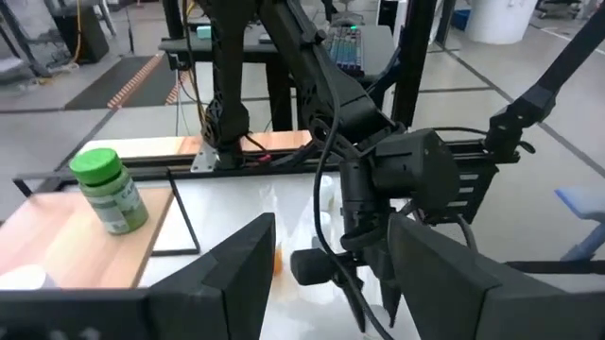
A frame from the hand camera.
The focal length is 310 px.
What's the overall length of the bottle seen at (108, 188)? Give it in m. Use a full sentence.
Lengthwise, the bottle seen at (108, 188) comes in at around 0.102 meters.
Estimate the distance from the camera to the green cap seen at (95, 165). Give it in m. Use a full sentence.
Along the camera's viewing axis, the green cap seen at (95, 165) is 0.310 meters out.
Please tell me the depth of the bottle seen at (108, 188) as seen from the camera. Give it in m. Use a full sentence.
The z-distance from the camera to the bottle seen at (108, 188) is 0.323 meters.
